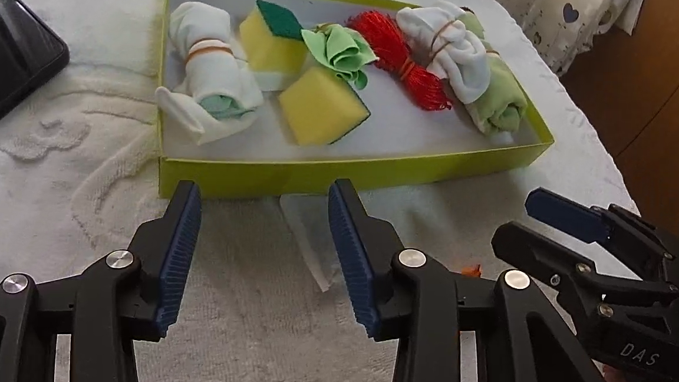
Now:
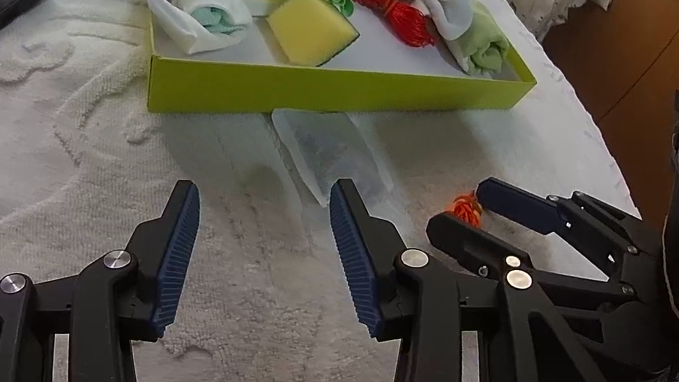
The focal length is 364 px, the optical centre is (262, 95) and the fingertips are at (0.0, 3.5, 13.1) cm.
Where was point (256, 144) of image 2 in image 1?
[263, 231]
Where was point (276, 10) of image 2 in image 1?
[288, 86]
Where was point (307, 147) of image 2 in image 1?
[313, 232]
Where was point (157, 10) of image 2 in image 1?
[164, 106]
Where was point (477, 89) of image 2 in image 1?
[492, 159]
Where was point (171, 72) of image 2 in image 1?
[180, 166]
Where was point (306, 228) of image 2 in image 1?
[308, 308]
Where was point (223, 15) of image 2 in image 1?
[232, 101]
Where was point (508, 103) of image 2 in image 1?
[525, 162]
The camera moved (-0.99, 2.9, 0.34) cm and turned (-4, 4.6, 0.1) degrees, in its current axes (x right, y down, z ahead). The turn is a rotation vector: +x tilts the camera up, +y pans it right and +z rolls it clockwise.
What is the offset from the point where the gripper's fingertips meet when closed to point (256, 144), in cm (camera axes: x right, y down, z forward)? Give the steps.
Same point in image 1: (263, 231)
Lens distortion: too large to triangulate
Estimated depth ≈ 16.6 cm
Right of the camera = (x − centre x) × depth ÷ focal length = (256 − 262) × 16.6 ÷ 364 = -0.3 cm
Down from the camera = (y − centre y) × depth ÷ focal length = (144 − 95) × 16.6 ÷ 364 = 2.2 cm
From the fingertips = (right, down, depth) − fingertips = (-0.3, 2.2, 16.6) − (0.0, 3.5, 13.1) = (-0.3, -1.3, 3.5) cm
Between the fingers? no
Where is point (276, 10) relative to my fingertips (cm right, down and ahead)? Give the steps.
Same point in image 1: (288, 86)
Lens distortion: small
With the camera's turn undone = (288, 86) rotated by (4, -4.6, -0.1) degrees = (259, 61)
Parallax in y = 61 − 10 = 51 px
Pixels from centre = 61 − 95 = -34 px
Depth = (focal length × move down − pixels from centre × move ahead) ÷ parallax = (364 × 2.9 − (-34) × 0.34) ÷ 51 = (1055.6 − (-11.56)) ÷ 51 = 1067.16 ÷ 51 = 20.9 cm
Right of the camera = (x − centre x) × depth ÷ focal length = (276 − 262) × 20.9 ÷ 364 = 0.8 cm
Down from the camera = (y − centre y) × depth ÷ focal length = (10 − 95) × 20.9 ÷ 364 = -4.9 cm
From the fingertips = (right, down, depth) − fingertips = (0.8, -4.9, 20.9) − (0.0, 3.5, 13.1) = (0.8, -8.4, 7.8) cm
Between the fingers? no
